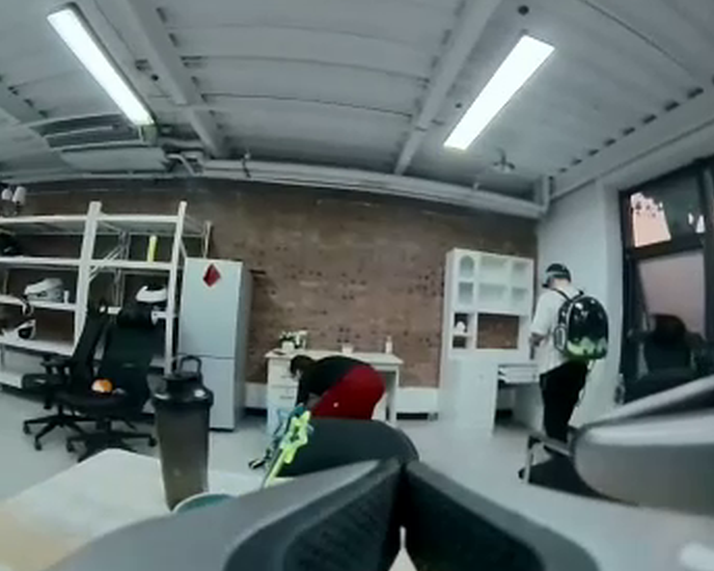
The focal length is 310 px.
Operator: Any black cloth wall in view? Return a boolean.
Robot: false
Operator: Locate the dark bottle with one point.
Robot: <183, 437>
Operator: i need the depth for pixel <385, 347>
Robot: 324 centimeters
